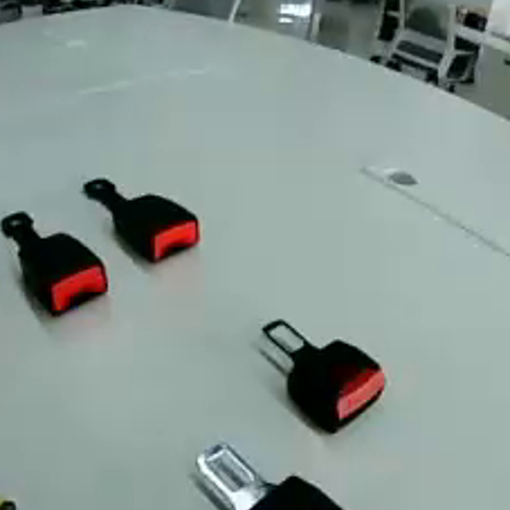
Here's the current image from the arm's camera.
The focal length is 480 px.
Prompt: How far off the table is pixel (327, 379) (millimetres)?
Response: About 29 mm

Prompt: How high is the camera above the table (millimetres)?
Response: About 241 mm

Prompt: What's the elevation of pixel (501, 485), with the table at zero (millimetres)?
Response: About 0 mm

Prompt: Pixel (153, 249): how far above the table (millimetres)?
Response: About 16 mm

